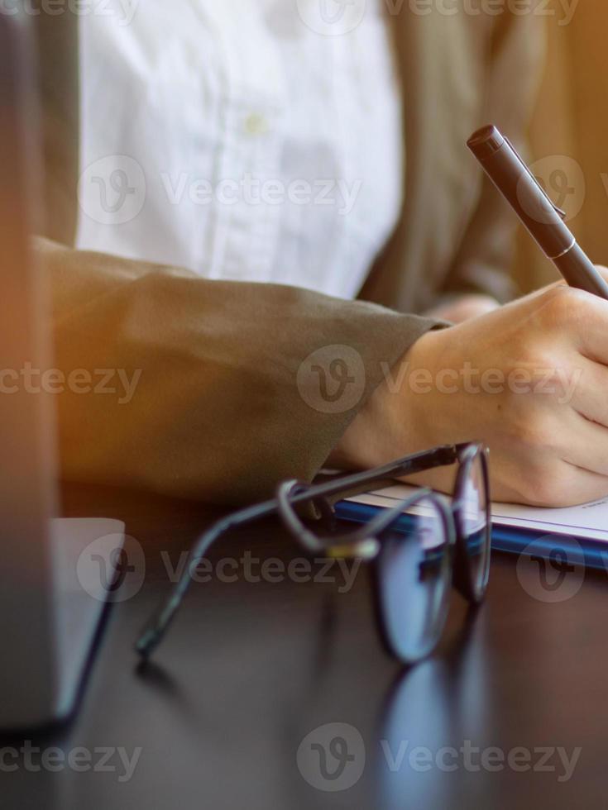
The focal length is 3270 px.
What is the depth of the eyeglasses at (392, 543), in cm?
123.5
